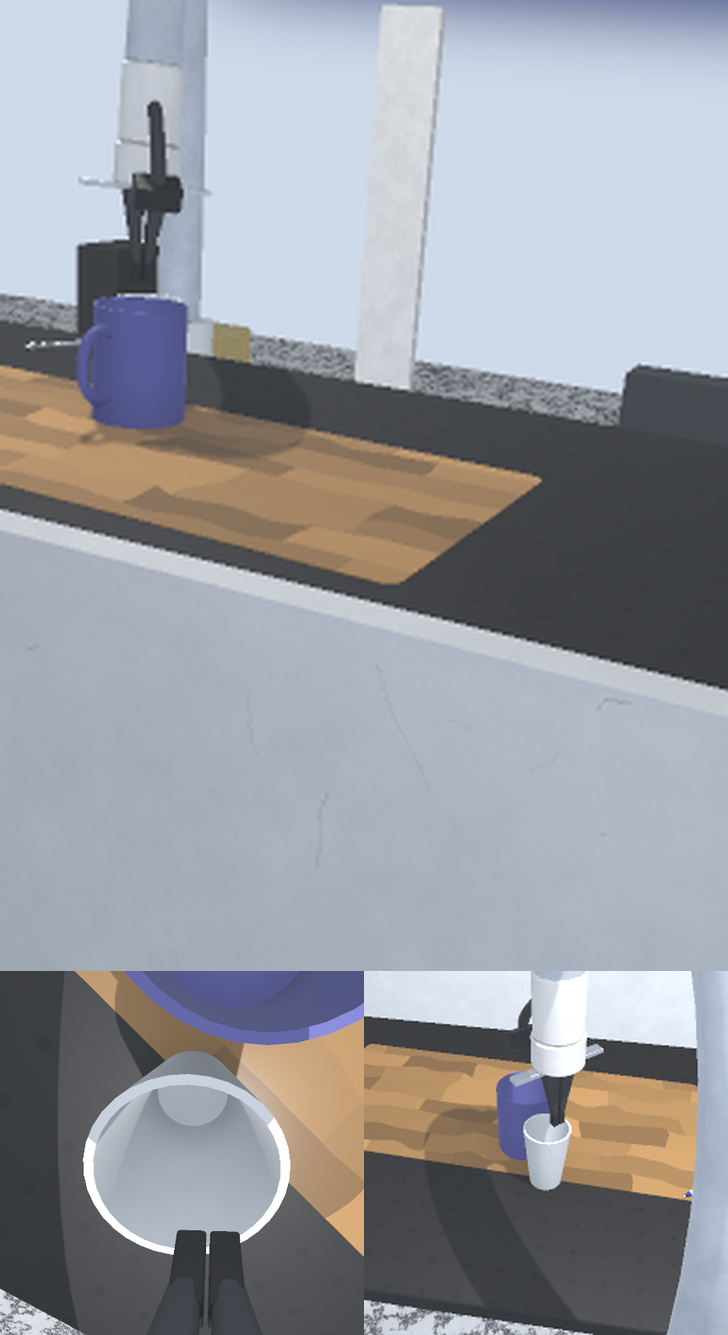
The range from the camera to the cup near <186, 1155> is 17.6 centimetres.
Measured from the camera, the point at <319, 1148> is 21.2 centimetres away.
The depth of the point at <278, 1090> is 19.7 centimetres.
